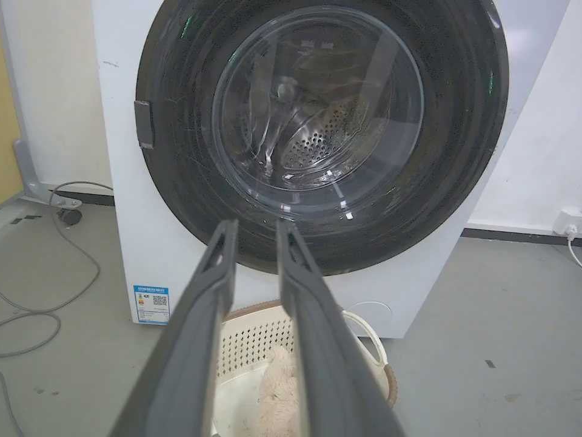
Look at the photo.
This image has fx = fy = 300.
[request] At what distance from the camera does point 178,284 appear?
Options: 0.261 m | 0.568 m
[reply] 0.568 m
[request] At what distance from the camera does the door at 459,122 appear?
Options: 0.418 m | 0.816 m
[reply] 0.418 m
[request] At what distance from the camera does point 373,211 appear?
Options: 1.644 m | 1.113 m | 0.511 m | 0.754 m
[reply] 0.511 m
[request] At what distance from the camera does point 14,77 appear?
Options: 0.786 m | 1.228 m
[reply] 0.786 m
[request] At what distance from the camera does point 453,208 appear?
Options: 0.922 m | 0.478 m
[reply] 0.478 m
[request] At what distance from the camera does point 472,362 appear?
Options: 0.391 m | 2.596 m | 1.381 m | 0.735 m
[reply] 0.735 m
